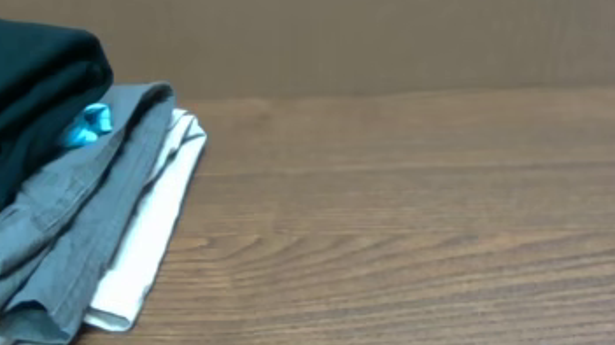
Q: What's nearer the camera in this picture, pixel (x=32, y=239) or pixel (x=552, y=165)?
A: pixel (x=32, y=239)
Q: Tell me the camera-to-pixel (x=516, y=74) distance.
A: about 24.1 inches
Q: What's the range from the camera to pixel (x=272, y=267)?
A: about 14.8 inches
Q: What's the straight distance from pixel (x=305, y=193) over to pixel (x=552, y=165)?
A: about 7.9 inches
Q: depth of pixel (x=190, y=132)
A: about 19.8 inches
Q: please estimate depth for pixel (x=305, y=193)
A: about 17.8 inches
